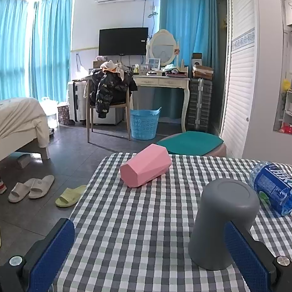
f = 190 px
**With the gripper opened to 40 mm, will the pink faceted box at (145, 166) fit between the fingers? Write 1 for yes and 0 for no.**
0

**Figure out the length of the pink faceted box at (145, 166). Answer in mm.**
109 mm

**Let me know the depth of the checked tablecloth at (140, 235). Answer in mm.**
267 mm

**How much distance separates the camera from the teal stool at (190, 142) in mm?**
748 mm

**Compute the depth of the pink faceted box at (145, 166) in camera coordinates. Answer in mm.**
362 mm

